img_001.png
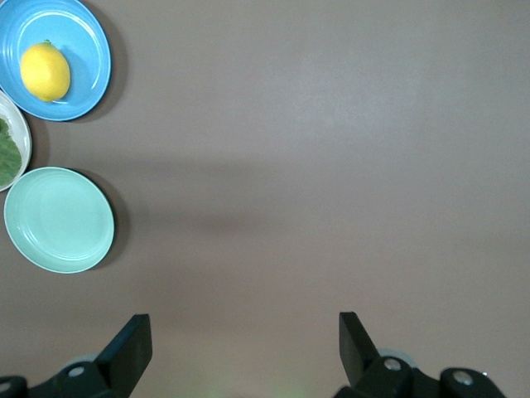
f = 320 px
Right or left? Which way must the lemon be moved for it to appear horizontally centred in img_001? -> Right.
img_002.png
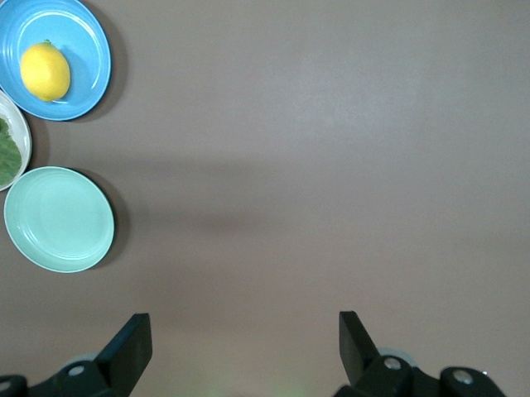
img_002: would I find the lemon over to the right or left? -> Left.
